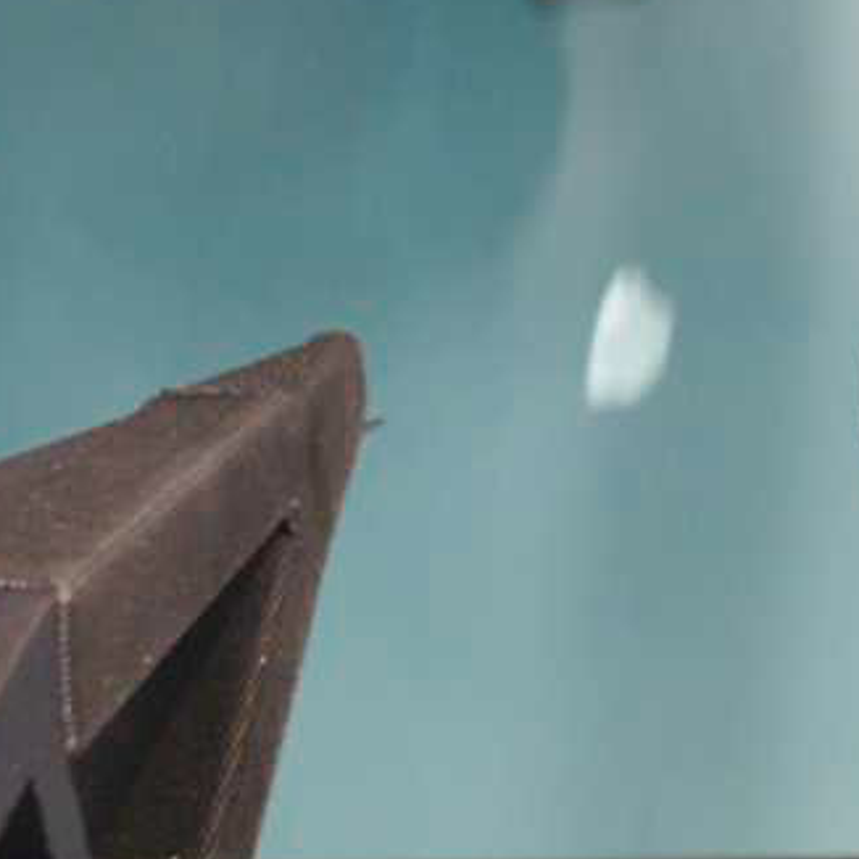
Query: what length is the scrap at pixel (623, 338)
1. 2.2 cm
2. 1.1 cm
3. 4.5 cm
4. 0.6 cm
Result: 1
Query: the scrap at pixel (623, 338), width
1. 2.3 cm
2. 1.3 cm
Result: 2
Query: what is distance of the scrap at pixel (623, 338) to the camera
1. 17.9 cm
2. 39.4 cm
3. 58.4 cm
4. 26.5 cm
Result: 4
